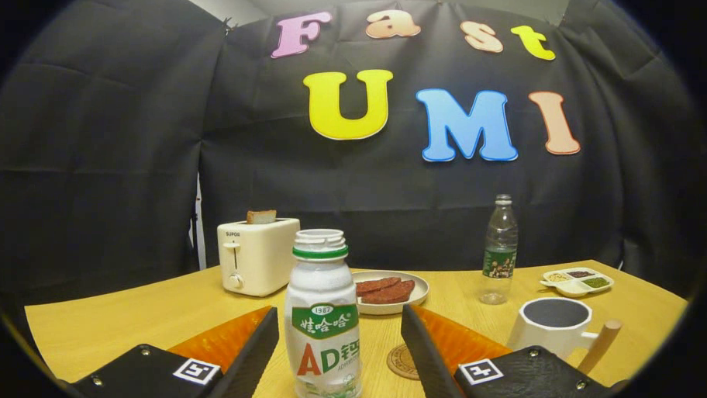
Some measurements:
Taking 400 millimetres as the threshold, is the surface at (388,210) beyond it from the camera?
yes

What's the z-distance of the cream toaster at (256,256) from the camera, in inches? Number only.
18.0

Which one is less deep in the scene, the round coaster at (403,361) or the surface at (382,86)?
round coaster at (403,361)

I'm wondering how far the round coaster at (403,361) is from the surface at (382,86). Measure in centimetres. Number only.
91.8

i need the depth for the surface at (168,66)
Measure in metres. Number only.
0.704

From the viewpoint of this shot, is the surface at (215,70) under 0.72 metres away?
no

